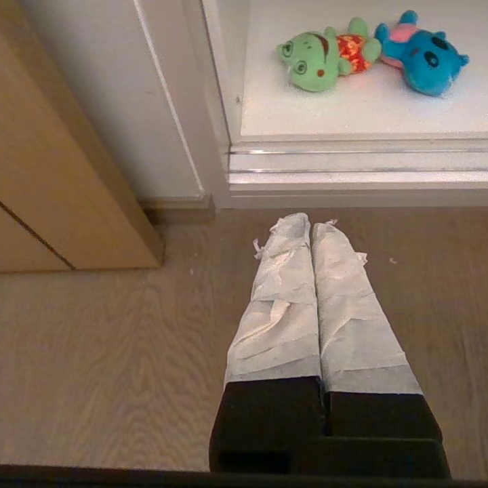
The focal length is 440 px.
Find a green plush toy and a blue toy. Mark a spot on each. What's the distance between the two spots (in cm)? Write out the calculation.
Green plush toy: at (322, 56), depth ≈ 79.0 cm
Blue toy: at (418, 51), depth ≈ 77.7 cm
Offset in the image plane ≈ 16.9 cm
Depth offset = 79.0 - 77.7 = 1.3 cm
Straight-line distance = sqrt(offset in the image plane^2 + depth offset^2) = sqrt(16.9^2 + 1.3^2) = 16.9 cm
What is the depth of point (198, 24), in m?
0.56
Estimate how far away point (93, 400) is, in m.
0.71
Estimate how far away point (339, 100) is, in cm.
84.5
